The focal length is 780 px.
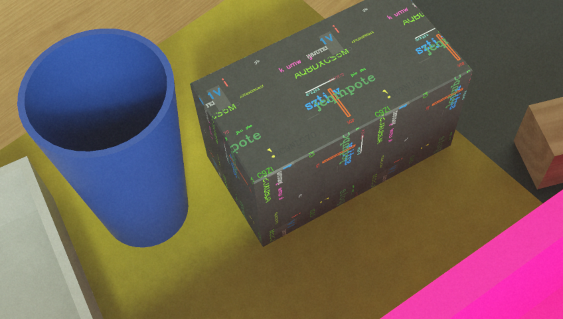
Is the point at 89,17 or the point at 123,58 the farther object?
the point at 89,17

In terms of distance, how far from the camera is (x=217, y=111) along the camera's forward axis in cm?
36.6

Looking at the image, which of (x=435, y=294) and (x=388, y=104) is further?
(x=388, y=104)

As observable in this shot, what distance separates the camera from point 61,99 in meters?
0.356

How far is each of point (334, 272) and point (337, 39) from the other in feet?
0.390

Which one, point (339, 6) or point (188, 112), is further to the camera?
point (339, 6)

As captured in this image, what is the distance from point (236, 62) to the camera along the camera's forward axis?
380 mm

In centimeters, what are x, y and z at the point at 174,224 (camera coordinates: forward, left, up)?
(40.4, 5.6, -3.4)

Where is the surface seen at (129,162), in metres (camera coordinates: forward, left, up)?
(0.322, 0.063, -0.001)

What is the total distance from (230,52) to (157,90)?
0.401 ft

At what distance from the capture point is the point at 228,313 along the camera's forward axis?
1.285ft

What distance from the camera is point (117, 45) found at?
1.136 ft

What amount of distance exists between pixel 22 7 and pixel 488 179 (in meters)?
1.181

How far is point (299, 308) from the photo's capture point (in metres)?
0.391

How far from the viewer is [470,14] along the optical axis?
1.582 ft

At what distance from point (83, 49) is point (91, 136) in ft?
0.184

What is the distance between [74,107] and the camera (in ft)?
1.202
